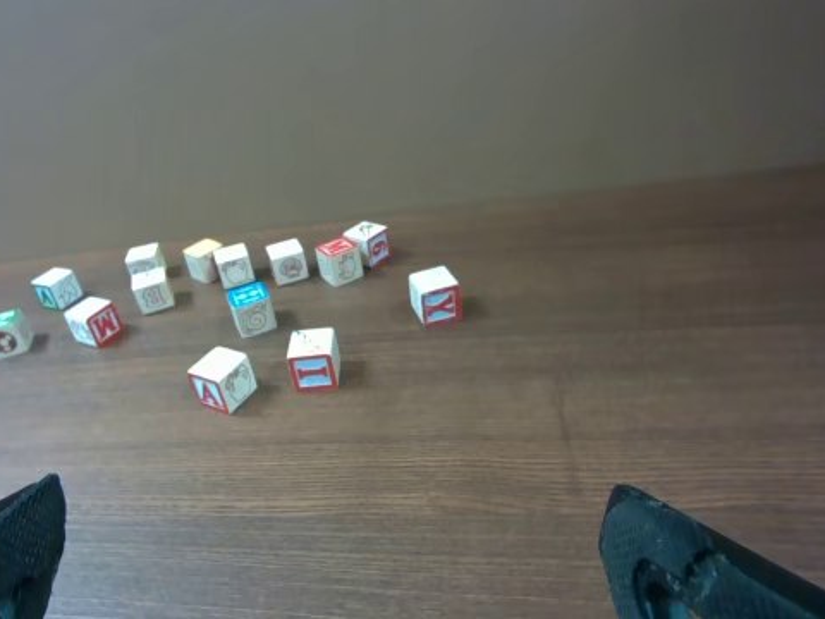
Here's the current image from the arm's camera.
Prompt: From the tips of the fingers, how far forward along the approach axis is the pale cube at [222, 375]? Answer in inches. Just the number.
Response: 9.2

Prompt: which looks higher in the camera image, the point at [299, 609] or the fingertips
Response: the fingertips

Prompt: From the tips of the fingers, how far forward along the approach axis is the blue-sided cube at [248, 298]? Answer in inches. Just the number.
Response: 12.8

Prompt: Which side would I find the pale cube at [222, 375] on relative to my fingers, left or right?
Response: left

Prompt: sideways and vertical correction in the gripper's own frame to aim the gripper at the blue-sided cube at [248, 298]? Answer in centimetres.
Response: left: 6.8, then down: 10.2

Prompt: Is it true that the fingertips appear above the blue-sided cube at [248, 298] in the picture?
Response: no

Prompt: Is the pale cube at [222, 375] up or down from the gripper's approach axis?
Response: down

